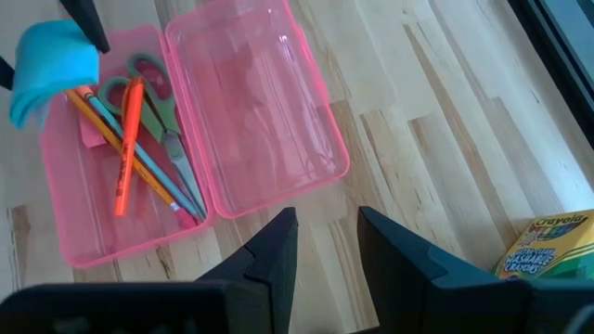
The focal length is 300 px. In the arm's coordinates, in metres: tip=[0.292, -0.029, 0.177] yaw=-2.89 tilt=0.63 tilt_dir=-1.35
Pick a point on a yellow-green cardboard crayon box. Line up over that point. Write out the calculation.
Yellow-green cardboard crayon box: pixel (548, 243)
Spot straight below the gripper: (308, 238)
Gap right in the picture ≈ 0.203 m
Gap up in the picture ≈ -0.006 m
Picture right, in the arm's axes = (cos(yaw), sin(yaw)) = (cos(-2.89), sin(-2.89)) = (-0.969, -0.249)
Picture up, in the arm's axes = (-sin(yaw), cos(yaw)) = (0.249, -0.969)
Move = gap right * picture right + gap up * picture up = 0.203 * (-0.969, -0.249) + (-0.006) * (0.249, -0.969) = (-0.198, -0.045) m
Goal = tip + move = (0.292, -0.029) + (-0.198, -0.045) = (0.094, -0.074) m
Distance to move = sqrt((-0.198)^2 + (-0.045)^2) = 0.203 m
Lined up before the move (within 0.02 m)? 0.203 >= 0.02, so no
